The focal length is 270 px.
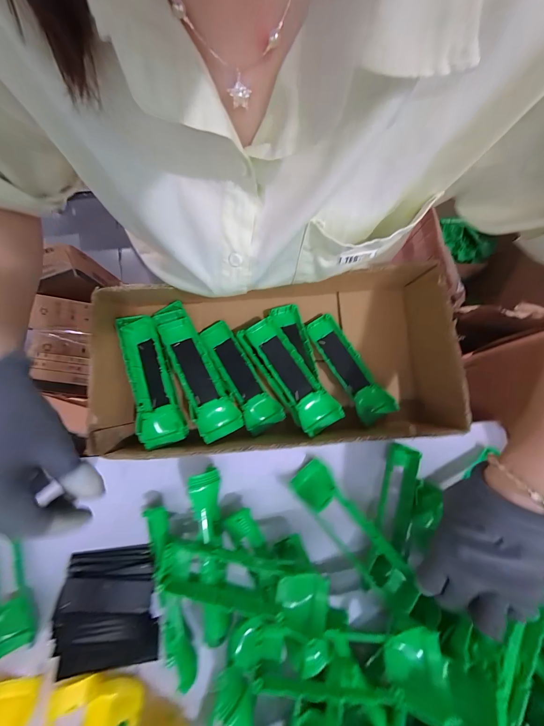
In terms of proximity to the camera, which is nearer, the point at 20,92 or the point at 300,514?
the point at 20,92

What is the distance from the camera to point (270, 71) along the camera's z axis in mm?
141

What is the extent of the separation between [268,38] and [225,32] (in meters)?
0.021

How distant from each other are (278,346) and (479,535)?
273 mm

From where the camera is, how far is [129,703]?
27.1 centimetres

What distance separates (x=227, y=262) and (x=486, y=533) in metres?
0.301

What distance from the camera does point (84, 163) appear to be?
20.4 centimetres

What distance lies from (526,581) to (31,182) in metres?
0.514

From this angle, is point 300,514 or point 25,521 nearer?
point 25,521

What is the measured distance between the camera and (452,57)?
0.395 feet

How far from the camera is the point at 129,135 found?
0.172 meters

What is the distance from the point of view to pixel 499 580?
206 millimetres

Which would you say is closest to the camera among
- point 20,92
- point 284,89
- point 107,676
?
point 284,89

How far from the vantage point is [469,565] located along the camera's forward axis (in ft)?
0.701

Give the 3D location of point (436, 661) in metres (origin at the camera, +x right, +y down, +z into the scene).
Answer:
(0.144, 0.261, 0.237)

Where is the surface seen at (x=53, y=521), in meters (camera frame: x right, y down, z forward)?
(-0.165, 0.119, 0.204)

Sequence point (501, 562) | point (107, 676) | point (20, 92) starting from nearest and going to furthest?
point (20, 92) < point (501, 562) < point (107, 676)

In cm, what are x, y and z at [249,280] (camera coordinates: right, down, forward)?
(-2.1, -7.7, 25.4)

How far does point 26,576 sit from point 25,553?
0.072 ft

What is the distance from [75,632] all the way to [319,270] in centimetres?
45.0

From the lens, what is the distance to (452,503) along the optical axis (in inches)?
9.33

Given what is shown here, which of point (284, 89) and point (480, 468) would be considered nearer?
point (284, 89)

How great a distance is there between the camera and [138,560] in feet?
0.995
